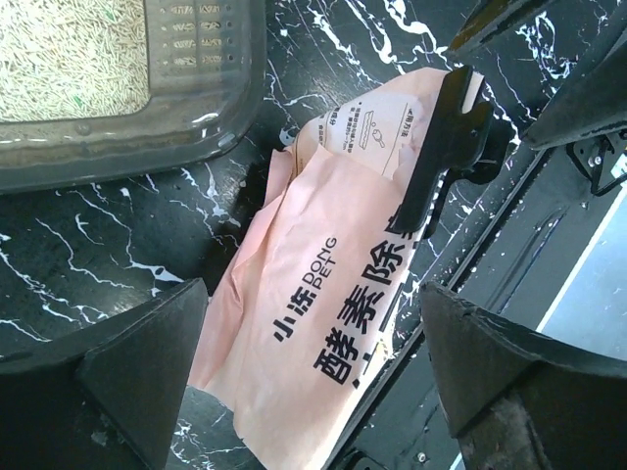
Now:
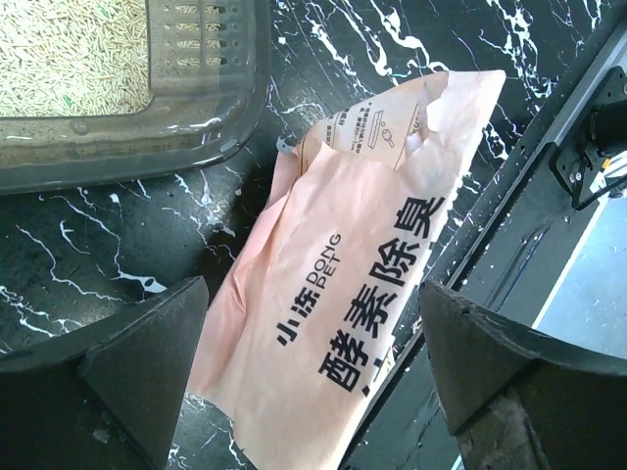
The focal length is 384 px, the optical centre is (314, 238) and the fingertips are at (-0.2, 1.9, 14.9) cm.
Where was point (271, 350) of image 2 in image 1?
[268, 346]
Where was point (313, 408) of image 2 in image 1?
[307, 400]
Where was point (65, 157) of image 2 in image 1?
[73, 155]
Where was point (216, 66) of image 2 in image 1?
[211, 64]
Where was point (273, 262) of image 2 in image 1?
[270, 261]
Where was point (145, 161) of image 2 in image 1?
[147, 157]
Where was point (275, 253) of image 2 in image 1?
[271, 252]
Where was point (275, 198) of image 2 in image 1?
[271, 197]
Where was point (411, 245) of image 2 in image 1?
[398, 246]
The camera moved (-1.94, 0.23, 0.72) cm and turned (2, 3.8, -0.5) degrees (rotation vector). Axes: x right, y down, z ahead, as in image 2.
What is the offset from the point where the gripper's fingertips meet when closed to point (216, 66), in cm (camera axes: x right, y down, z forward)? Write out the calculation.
Same point in image 1: (211, 64)
Lens distortion: small
Without the rotation = (211, 64) rotated by (-2, -3.8, 0.5) degrees = (186, 76)
Shift in x = 186 - 216 = -30 px
Pixels from centre = 186 - 314 = -128 px
Depth = (focal length * move right - pixels from centre * move ahead) / shift = (384 * (-1.94) - (-128) * 0.72) / (-30) = (-744.96 - (-92.16)) / (-30) = -652.8 / (-30) = 21.8 cm
Right of the camera ≈ -5.7 cm
Down from the camera ≈ -9.9 cm
Offset = (right, down, depth) - fingertips = (-5.7, -9.9, 21.8) - (-0.2, 1.9, 14.9) = (-5.5, -11.8, 6.9) cm
If I closed now, would that point be between the fingertips? no
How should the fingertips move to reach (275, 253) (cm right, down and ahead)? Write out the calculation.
Same point in image 1: (271, 252)
Lens distortion: small
Without the rotation = (271, 252) rotated by (-2, -3.8, 0.5) degrees = (245, 265)
Shift in x = 245 - 275 = -30 px
Pixels from centre = 245 - 314 = -69 px
Depth = (focal length * move right - pixels from centre * move ahead) / shift = (384 * (-1.94) - (-69) * 0.72) / (-30) = (-744.96 - (-49.68)) / (-30) = -695.28 / (-30) = 23.2 cm
Right of the camera = (x - centre x) * depth / focal length = (275 - 314) * 23.2 / 384 = -2.4 cm
Down from the camera = (y - centre y) * depth / focal length = (253 - 238) * 23.2 / 384 = 0.9 cm
Offset = (right, down, depth) - fingertips = (-2.4, 0.9, 23.2) - (-0.2, 1.9, 14.9) = (-2.2, -1.0, 8.3) cm
If I closed now, would that point be between the fingertips? no
